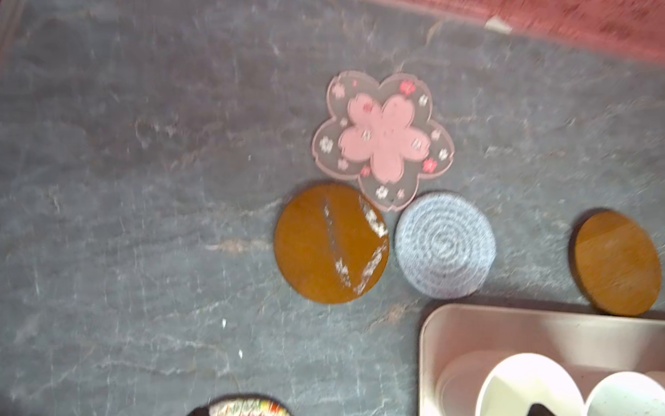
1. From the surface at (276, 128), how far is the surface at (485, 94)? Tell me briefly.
Straight line: 9.8 inches.
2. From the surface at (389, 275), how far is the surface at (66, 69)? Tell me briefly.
Straight line: 14.3 inches.
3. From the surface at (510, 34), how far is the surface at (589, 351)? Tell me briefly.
Straight line: 14.6 inches.
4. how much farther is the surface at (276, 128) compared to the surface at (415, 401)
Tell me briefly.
Roughly 2.7 inches.
